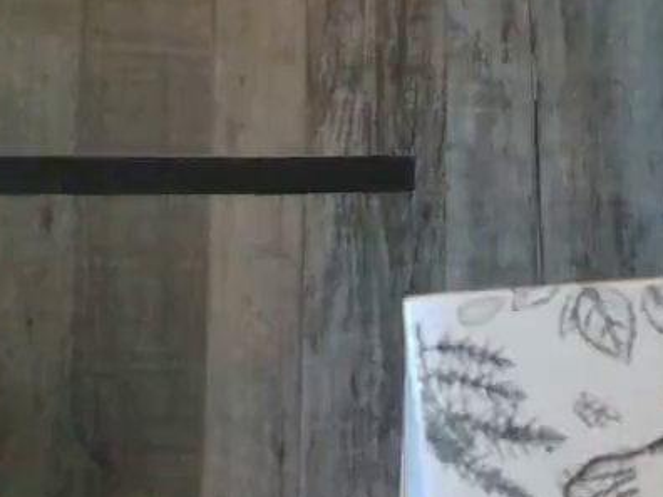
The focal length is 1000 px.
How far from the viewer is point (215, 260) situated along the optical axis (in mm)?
506

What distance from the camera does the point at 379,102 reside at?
1.688 ft

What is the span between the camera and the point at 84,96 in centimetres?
51.5

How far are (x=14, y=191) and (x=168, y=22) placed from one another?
0.113m

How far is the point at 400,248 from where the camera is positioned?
0.506 meters

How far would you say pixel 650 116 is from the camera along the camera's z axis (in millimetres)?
514

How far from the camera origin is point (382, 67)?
516 millimetres

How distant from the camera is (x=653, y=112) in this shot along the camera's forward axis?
20.24 inches

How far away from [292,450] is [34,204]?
17.5 centimetres

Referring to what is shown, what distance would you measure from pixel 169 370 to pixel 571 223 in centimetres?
21.4

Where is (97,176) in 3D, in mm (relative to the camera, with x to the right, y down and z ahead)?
(-115, -35, 511)

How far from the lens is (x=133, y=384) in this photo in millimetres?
500

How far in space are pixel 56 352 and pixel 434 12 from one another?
254 mm

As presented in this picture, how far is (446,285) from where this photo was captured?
50.4 centimetres

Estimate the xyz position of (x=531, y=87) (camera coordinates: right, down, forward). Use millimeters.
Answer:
(103, -83, 515)

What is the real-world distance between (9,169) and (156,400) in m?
0.134

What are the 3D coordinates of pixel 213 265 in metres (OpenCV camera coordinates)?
(-0.058, 0.008, 0.506)

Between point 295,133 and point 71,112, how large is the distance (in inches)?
4.36
